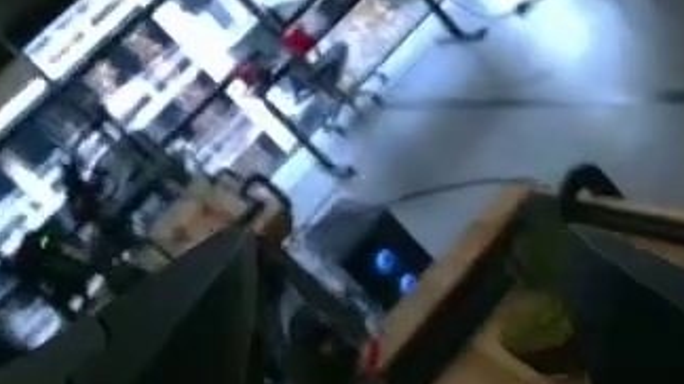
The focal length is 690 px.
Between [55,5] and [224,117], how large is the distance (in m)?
1.180

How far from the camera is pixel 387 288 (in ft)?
7.545

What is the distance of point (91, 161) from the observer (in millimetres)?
4037

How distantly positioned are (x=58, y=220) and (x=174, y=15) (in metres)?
1.372

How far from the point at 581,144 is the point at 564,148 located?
0.087 meters

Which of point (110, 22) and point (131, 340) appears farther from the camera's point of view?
point (110, 22)

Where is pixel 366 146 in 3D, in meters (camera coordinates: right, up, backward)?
(0.172, 0.321, -4.769)

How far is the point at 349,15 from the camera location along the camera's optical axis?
4362 mm

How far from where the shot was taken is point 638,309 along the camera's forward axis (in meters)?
0.085

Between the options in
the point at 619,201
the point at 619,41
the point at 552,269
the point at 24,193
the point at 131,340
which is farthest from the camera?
the point at 24,193

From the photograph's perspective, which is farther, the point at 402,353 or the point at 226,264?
the point at 402,353

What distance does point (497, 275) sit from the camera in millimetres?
821

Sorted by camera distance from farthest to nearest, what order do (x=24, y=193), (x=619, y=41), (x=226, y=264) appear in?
(x=24, y=193) → (x=619, y=41) → (x=226, y=264)

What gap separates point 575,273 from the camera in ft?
0.343

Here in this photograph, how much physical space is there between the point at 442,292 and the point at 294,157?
3613 millimetres

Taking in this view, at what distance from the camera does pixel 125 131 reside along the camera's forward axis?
13.561 ft

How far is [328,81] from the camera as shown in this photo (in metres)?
4.407

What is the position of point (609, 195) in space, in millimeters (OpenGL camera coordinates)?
(304, -3, -775)

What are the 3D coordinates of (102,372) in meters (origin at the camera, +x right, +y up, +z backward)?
(-0.021, -0.016, -0.063)

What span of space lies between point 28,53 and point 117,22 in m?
0.535

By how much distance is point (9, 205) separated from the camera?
3927mm
